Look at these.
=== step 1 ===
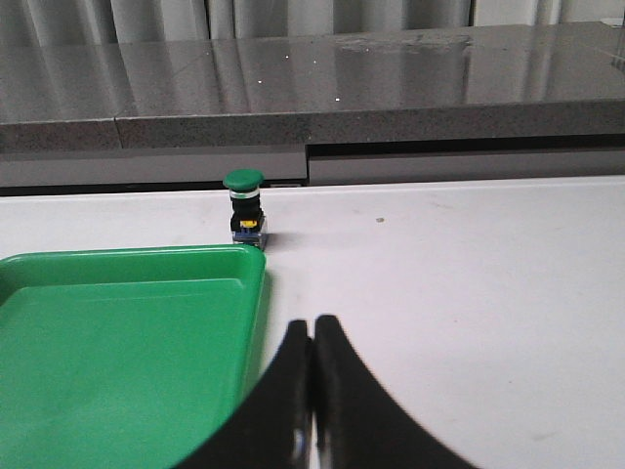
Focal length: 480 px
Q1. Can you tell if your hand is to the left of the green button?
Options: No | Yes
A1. No

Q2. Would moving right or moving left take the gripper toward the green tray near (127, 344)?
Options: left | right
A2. left

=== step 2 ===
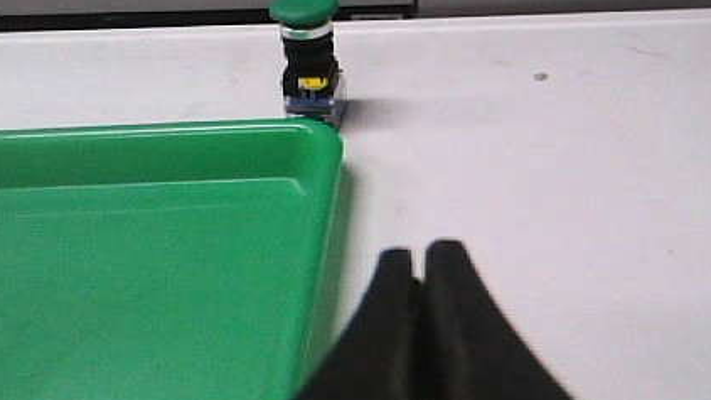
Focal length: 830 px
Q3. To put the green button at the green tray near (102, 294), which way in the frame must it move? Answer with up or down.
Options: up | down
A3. down

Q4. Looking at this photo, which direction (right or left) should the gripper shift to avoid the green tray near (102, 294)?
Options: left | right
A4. right

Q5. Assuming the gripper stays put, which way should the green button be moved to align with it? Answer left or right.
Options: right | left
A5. right

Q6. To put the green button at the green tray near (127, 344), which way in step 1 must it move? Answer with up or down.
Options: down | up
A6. down

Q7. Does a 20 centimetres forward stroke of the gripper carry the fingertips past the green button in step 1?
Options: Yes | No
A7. No

